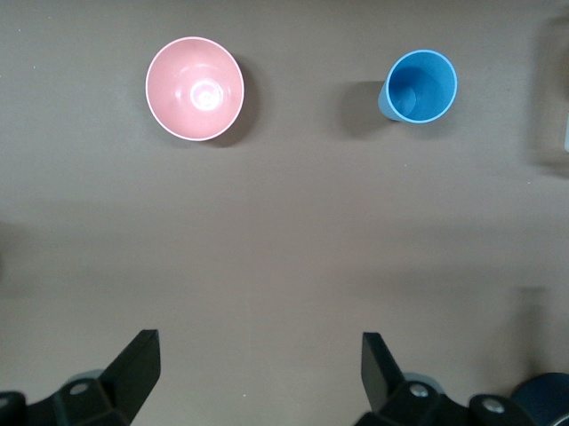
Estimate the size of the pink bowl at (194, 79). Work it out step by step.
Actual size ≈ 13.6 cm
Edges: (195, 37), (195, 140)
Apparent size = 140 - 37 = 103 px
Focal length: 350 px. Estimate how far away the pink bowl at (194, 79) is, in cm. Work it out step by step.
Distance = focal length × actual size / apparent size = 350 × 13.6 / 103 = 46.2 cm
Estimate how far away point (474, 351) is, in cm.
56.3
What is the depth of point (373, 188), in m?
0.53
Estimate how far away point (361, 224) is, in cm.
53.6
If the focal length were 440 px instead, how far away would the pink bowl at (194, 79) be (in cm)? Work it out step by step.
Distance = focal length × actual size / apparent size = 440 × 13.6 / 103 = 58.1 cm
